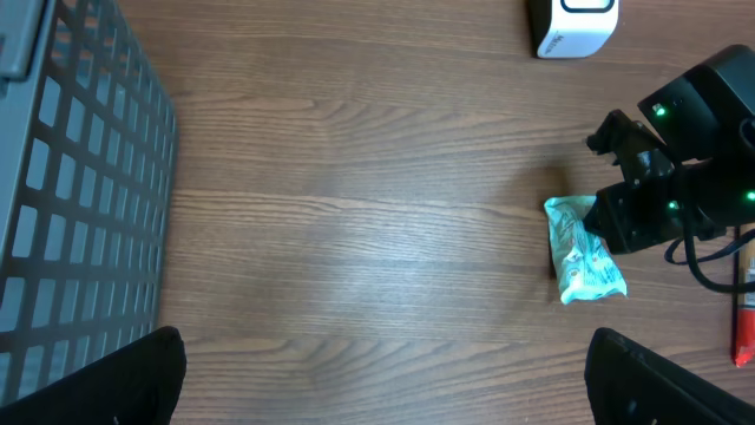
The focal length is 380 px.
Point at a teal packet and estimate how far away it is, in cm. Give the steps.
Pixel: (588, 273)
Edge pixels: (574, 196), (595, 299)
Size in pixels = √((595 - 574)² + (299 - 196)²) = 105 px
Physical size ≈ 12.3 cm
Distance = focal length · physical size / size in pixels = 380 · 12.3 / 105 = 44.5 cm
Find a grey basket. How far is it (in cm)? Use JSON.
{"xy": [87, 117], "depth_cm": 24.5}
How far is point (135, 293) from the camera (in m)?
0.334
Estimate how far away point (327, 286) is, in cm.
43.1
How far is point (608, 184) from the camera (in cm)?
49.5
